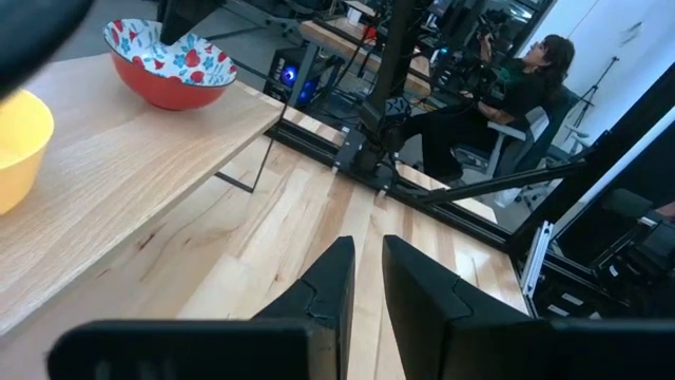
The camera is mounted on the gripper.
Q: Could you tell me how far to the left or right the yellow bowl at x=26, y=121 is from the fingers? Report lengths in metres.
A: 0.204 m to the left
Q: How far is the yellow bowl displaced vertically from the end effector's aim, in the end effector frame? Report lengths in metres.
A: 0.026 m up
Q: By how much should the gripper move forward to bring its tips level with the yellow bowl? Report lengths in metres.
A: 0.114 m
